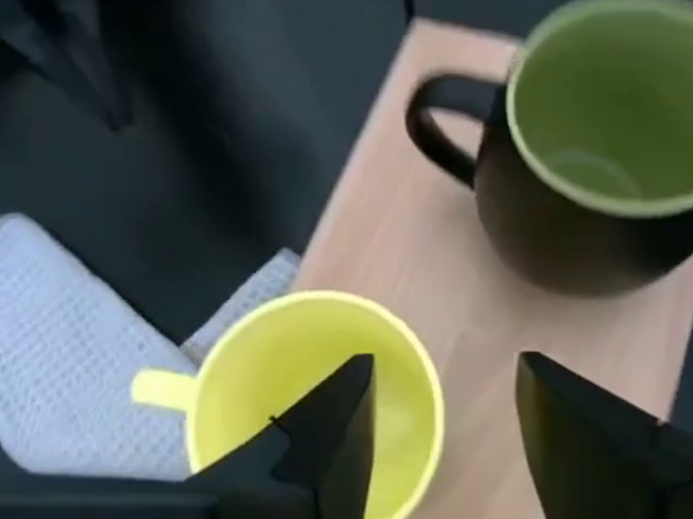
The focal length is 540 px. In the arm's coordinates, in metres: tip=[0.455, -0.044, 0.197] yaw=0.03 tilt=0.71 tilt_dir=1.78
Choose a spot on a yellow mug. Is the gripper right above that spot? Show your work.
Yellow mug: pixel (258, 374)
Going straight down, the gripper lands at: (464, 429)
Offset right in the image: about -0.076 m
Offset up in the image: about 0.016 m
Image right, in the arm's axes = (cos(yaw), sin(yaw)) = (cos(0.03), sin(0.03)) = (1.000, 0.030)
Image up, in the arm's axes = (-sin(yaw), cos(yaw)) = (-0.030, 1.000)
Move = offset right * image right + offset up * image up = -0.076 * (1.000, 0.030) + 0.016 * (-0.030, 1.000) = (-0.076, 0.014) m
Goal = tip + move = (0.455, -0.044) + (-0.076, 0.014) = (0.379, -0.030) m
Distance to move = sqrt((-0.076)^2 + 0.014^2) = 0.077 m
Lined up (within 0.02 m)? 0.077 >= 0.02, so no
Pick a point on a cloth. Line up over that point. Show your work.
Cloth: pixel (41, 372)
Going straight down, the gripper lands at: (464, 429)
Offset right in the image: about -0.249 m
Offset up in the image: about 0.035 m
Image right, in the arm's axes = (cos(yaw), sin(yaw)) = (cos(0.03), sin(0.03)) = (1.000, 0.030)
Image up, in the arm's axes = (-sin(yaw), cos(yaw)) = (-0.030, 1.000)
Move = offset right * image right + offset up * image up = -0.249 * (1.000, 0.030) + 0.035 * (-0.030, 1.000) = (-0.250, 0.028) m
Goal = tip + move = (0.455, -0.044) + (-0.250, 0.028) = (0.205, -0.016) m
Distance to move = sqrt((-0.250)^2 + 0.028^2) = 0.252 m
Lined up before the move (within 0.02 m)? 0.252 >= 0.02, so no
